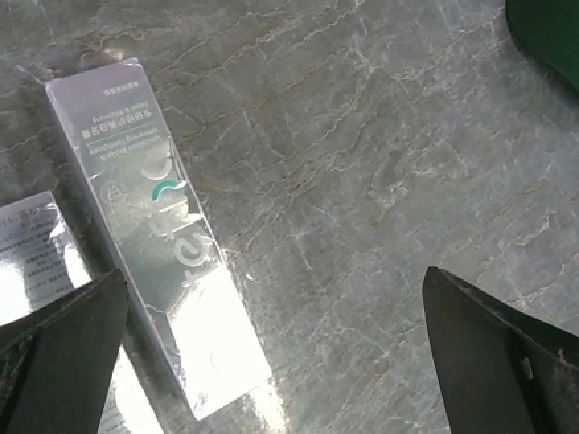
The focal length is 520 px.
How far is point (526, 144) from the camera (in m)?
0.385
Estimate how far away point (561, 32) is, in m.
0.368
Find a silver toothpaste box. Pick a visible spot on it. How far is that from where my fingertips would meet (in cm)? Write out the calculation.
Where the fingertips would meet: at (274, 283), depth ≈ 14.9 cm
Silver toothpaste box: at (144, 203), depth ≈ 23.9 cm
Forward = object depth - fingertip depth = 23.9 - 14.9 = 9.0 cm
Right of the fingertips ≈ -6.1 cm
Down from the fingertips ≈ -2.6 cm
Distance = √(forward² + right² + down²) = √(9.0² + (-6.1)² + (-2.6)²) = 11.2 cm
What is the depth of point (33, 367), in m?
0.094
